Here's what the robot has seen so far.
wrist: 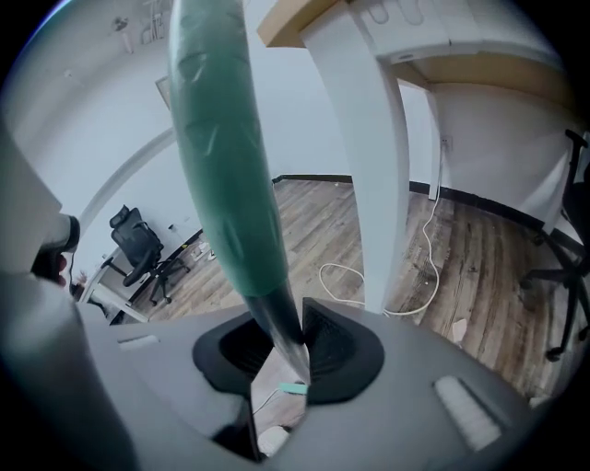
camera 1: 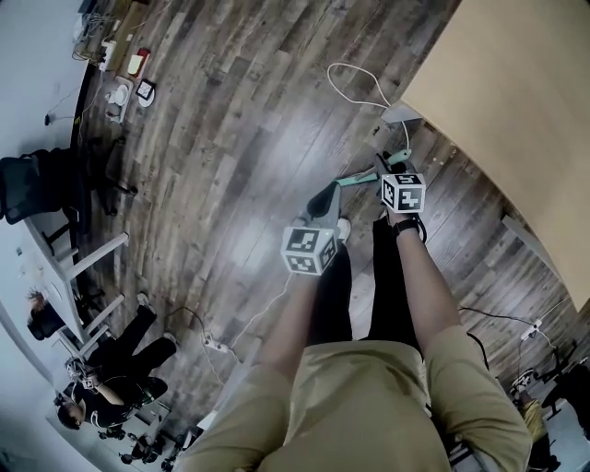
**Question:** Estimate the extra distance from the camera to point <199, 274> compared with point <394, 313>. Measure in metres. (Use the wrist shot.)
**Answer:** Around 0.71 meters deeper.

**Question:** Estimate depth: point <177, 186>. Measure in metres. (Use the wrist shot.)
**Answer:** That's 1.48 meters.

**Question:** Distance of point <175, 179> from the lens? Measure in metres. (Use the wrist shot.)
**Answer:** Estimated at 1.43 meters.

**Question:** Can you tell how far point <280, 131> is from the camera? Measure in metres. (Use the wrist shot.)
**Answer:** Around 1.37 meters.

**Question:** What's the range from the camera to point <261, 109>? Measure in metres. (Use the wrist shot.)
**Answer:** Looks like 1.30 meters.

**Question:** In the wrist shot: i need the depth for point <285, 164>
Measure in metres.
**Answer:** Roughly 1.73 meters.

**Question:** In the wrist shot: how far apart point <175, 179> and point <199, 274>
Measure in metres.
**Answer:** Best guess: 1.31 meters.

